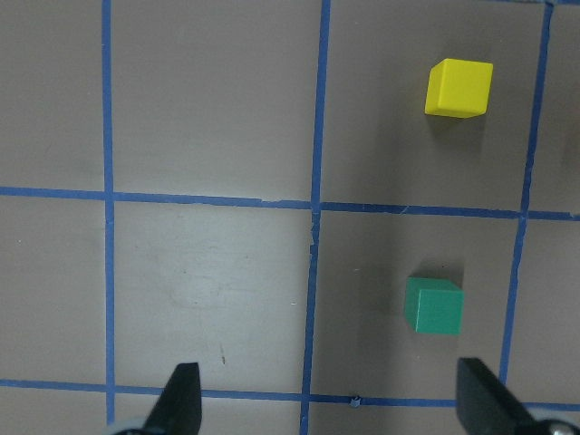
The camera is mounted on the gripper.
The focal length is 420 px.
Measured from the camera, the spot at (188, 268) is 50.1 centimetres away.
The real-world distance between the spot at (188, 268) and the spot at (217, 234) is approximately 5.5 centimetres.
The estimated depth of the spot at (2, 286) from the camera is 50.4 centimetres.
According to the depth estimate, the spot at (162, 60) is 46.9 centimetres from the camera.
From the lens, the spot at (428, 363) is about 51.7 centimetres away.
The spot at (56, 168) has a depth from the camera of 48.5 centimetres.
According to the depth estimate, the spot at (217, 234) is 49.6 centimetres from the camera.
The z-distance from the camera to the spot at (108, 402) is 52.4 centimetres.
